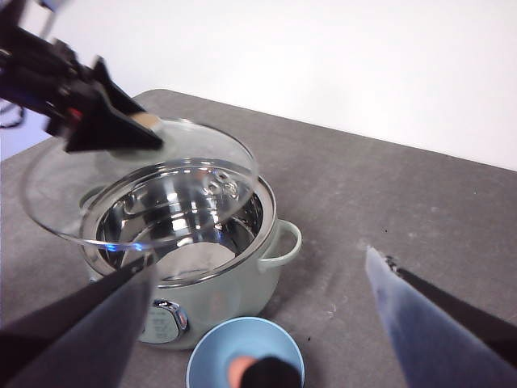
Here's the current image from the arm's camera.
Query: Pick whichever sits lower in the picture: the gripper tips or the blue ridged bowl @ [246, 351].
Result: In the picture, the blue ridged bowl @ [246, 351] appears lower than the gripper tips.
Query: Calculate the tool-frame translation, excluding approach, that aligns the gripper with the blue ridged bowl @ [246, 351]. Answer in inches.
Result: Go 0.8 inches left and 10.0 inches down.
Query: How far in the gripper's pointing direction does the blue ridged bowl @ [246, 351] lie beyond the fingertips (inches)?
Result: The blue ridged bowl @ [246, 351]: 8.4 inches.
